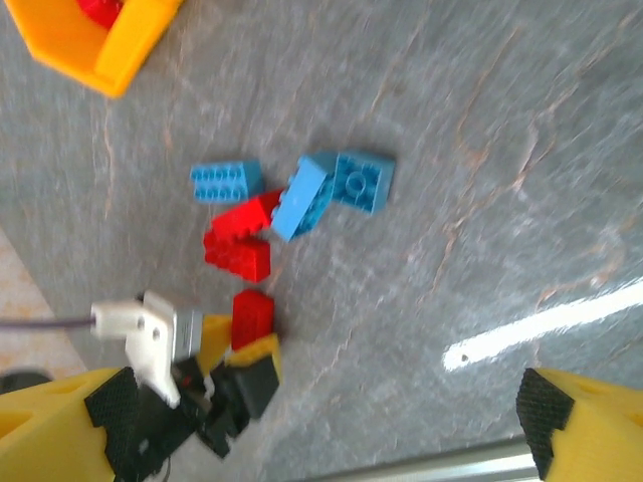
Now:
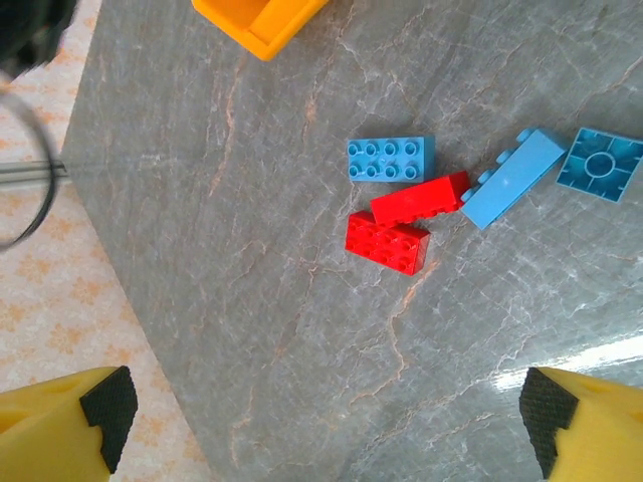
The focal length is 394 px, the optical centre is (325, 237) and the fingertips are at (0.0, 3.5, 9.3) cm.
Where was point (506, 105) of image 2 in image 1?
[302, 133]
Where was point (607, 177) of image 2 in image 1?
[363, 192]
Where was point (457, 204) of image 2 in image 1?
[269, 220]
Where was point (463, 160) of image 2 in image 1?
[281, 180]
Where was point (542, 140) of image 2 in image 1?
[310, 164]
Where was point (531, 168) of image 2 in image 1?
[308, 188]
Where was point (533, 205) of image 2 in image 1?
[334, 216]
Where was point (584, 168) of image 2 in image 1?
[346, 185]
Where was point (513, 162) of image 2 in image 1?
[297, 183]
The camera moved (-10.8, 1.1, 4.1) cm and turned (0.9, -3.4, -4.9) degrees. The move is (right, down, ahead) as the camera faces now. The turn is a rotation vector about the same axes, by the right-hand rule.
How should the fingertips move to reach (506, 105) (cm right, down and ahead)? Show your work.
Same point in image 1: (302, 133)
Lens distortion: small
Corrected for the turn = (302, 133) rotated by (-0.9, 3.4, 4.9) degrees = (334, 139)
Disparity in x = 334 - 506 = -172 px
Pixels from centre = 334 - 325 = 9 px
Depth = (focal length * move right - pixels from centre * move ahead) / disparity = (394 * (-10.8) - 9 * 4.1) / (-172) = (-4255.2 - 36.9) / (-172) = -4292.1 / (-172) = 25.0 cm
Right of the camera = (x - centre x) * depth / focal length = (506 - 325) * 25.0 / 394 = 11.5 cm
Down from the camera = (y - centre y) * depth / focal length = (105 - 237) * 25.0 / 394 = -8.4 cm
From the fingertips = (right, down, depth) - fingertips = (11.5, -8.4, 25.0) - (0.0, 3.5, 9.3) = (11.5, -11.9, 15.7) cm
If I closed now, would that point be between the fingertips? no
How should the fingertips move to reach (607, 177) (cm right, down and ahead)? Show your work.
Same point in image 1: (363, 192)
Lens distortion: small
Corrected for the turn = (363, 192) rotated by (-0.9, 3.4, 4.9) degrees = (390, 202)
Disparity in x = 390 - 607 = -217 px
Pixels from centre = 390 - 325 = 65 px
Depth = (focal length * move right - pixels from centre * move ahead) / disparity = (394 * (-10.8) - 65 * 4.1) / (-217) = (-4255.2 - 266.5) / (-217) = -4521.7 / (-217) = 20.8 cm
Right of the camera ~ 15.0 cm
Down from the camera ~ -3.3 cm
From the fingertips = (right, down, depth) - fingertips = (15.0, -3.3, 20.8) - (0.0, 3.5, 9.3) = (15.0, -6.8, 11.5) cm
If I closed now, would that point be between the fingertips? no
